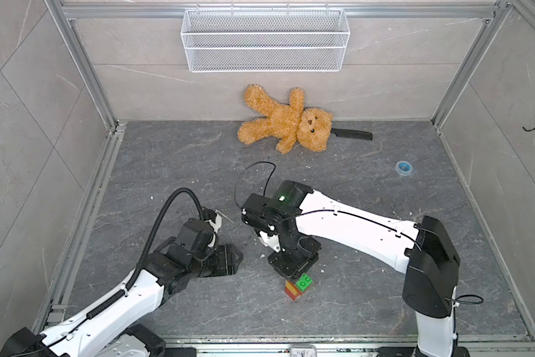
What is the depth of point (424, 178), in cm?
108.2
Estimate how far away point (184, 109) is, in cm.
123.3
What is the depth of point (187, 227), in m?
0.658
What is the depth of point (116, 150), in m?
1.170
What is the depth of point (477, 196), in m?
1.091
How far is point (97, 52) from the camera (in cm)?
105.6
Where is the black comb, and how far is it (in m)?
(366, 135), 1.199 m
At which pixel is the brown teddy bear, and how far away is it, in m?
(293, 125), 1.136 m
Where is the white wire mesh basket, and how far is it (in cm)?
(324, 42), 90.8 cm
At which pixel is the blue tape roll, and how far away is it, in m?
(403, 167), 1.101 m
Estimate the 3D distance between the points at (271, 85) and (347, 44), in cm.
32.6
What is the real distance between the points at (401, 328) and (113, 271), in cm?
72.9
